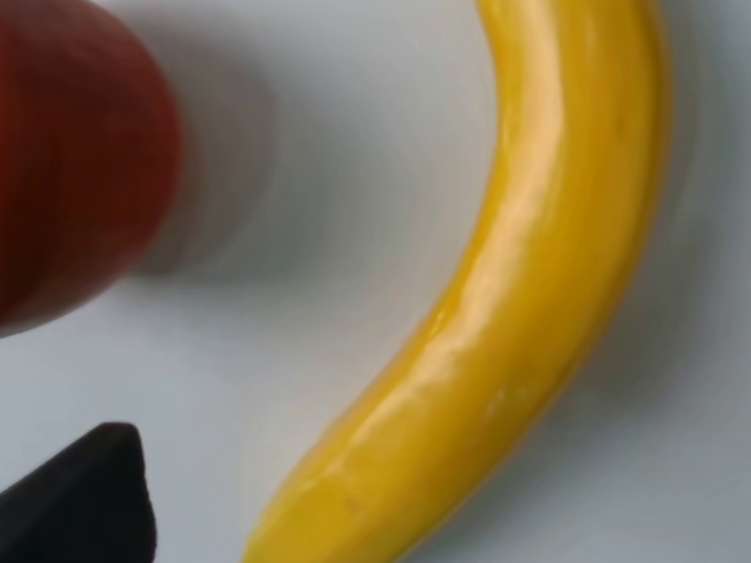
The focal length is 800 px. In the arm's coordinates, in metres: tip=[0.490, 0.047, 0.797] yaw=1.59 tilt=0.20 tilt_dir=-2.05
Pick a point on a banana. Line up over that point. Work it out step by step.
Banana: at (536, 257)
Spot straight below the gripper: (486, 334)
Error right in the image ≈ 0.009 m
Error up in the image ≈ 0.016 m
Image right, in the arm's axes = (cos(yaw), sin(yaw)) = (cos(1.59), sin(1.59)) = (-0.019, 1.000)
Image up, in the arm's axes = (-sin(yaw), cos(yaw)) = (-1.000, -0.019)
Move = error right × image right + error up × image up = 0.009 × (-0.019, 1.000) + 0.016 × (-1.000, -0.019) = (-0.016, 0.009) m
Goal = tip + move = (0.490, 0.047) + (-0.016, 0.009) = (0.474, 0.056) m
Distance to move = √((-0.016)² + 0.009²) = 0.018 m
Lined up before the move (within 0.02 m)? 0.018 < 0.02, so yes
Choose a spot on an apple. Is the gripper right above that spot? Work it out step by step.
Apple: at (67, 149)
Spot straight below the gripper: (486, 334)
Error right in the image ≈ -0.075 m
Error up in the image ≈ 0.038 m
Image right, in the arm's axes = (cos(yaw), sin(yaw)) = (cos(1.59), sin(1.59)) = (-0.019, 1.000)
Image up, in the arm's axes = (-sin(yaw), cos(yaw)) = (-1.000, -0.019)
Move = error right × image right + error up × image up = -0.075 × (-0.019, 1.000) + 0.038 × (-1.000, -0.019) = (-0.037, -0.076) m
Goal = tip + move = (0.490, 0.047) + (-0.037, -0.076) = (0.453, -0.029) m
Distance to move = √((-0.037)² + (-0.076)²) = 0.085 m
Lined up (within 0.02 m)? 0.085 ≥ 0.02, so no
